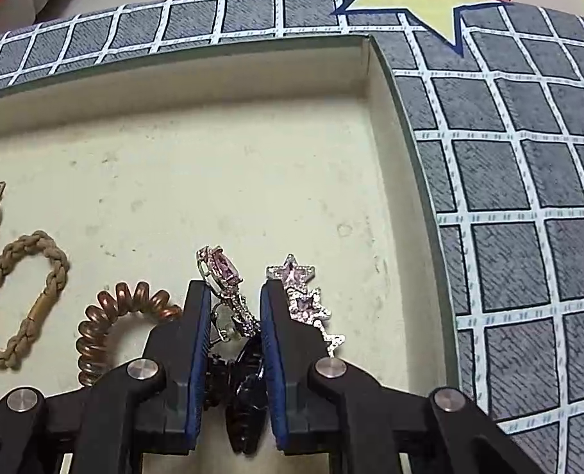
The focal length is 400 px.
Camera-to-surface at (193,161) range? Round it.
0.17 m.

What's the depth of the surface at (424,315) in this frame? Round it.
0.12 m.

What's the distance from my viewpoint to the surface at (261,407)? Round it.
0.12 m.

